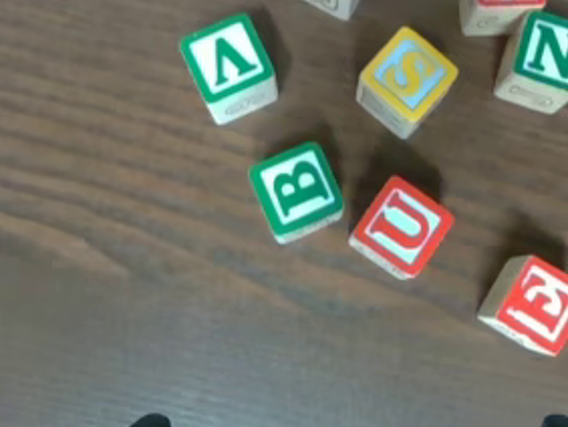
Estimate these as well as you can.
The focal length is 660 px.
Toward which side of the image, left or right, must the red-edged block located at (407, 222) move to be horizontally centred?
Answer: left
Would the gripper, opening to 2 cm, be wide enough for the red-edged block located at (407, 222)? (yes/no)
Answer: no
